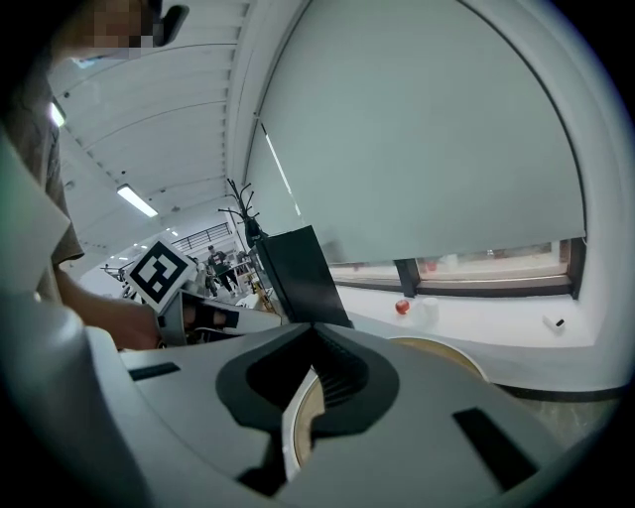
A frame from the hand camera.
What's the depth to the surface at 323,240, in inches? 50.6 in.
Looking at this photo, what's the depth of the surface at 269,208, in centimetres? 208.1 cm.
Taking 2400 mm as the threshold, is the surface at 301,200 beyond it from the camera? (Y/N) N.
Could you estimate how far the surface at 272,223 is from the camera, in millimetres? 2203 mm.
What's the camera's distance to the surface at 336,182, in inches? 36.0 in.
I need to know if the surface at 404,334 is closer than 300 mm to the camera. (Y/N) N.
